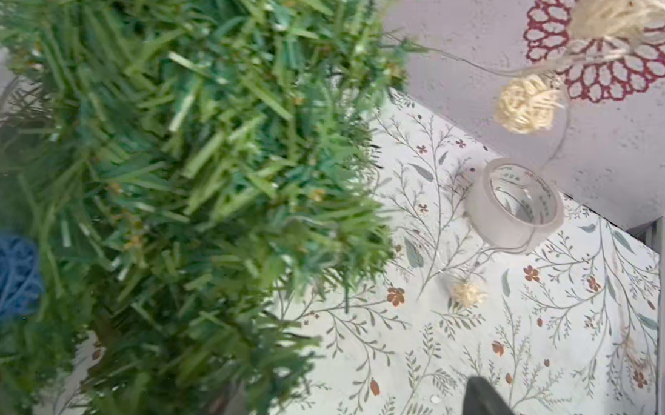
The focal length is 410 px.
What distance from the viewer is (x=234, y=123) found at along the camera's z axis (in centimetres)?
12.3

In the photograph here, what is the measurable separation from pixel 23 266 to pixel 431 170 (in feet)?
1.317

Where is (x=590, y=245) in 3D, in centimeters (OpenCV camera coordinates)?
(30.5, 4.1, 46.2)

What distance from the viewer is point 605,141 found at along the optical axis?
50.3cm

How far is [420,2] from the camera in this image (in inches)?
21.39

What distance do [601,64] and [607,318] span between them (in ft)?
0.904

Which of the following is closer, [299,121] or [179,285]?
[299,121]

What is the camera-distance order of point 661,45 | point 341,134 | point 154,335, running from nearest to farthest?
point 341,134 → point 154,335 → point 661,45

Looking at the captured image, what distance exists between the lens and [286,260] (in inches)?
5.13

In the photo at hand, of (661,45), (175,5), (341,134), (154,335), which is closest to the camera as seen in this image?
(175,5)

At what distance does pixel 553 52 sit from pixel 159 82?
0.507 meters

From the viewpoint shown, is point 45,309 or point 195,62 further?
point 45,309

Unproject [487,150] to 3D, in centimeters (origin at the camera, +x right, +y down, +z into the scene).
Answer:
(20.3, -7.1, 51.5)

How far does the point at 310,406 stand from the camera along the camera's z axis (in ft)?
1.065

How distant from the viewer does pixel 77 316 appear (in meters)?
0.163

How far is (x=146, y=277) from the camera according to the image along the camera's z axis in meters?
0.161

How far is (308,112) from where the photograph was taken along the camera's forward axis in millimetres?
128

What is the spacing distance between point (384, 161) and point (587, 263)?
0.844 feet

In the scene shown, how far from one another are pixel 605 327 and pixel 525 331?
0.098 meters

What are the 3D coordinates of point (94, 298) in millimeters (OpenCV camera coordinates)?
(-88, 31, 164)

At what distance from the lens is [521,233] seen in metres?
0.409

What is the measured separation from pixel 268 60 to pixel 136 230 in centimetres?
6.9

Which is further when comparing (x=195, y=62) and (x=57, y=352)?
(x=57, y=352)
